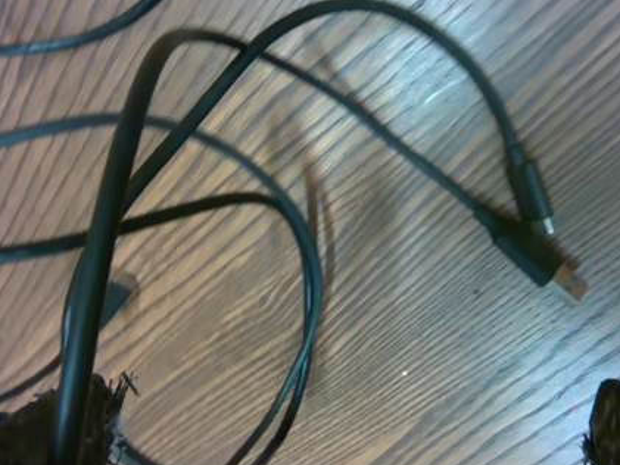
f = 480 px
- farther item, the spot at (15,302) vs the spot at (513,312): The spot at (15,302).
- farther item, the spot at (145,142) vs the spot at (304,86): The spot at (145,142).
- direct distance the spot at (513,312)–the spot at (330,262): 80 mm.
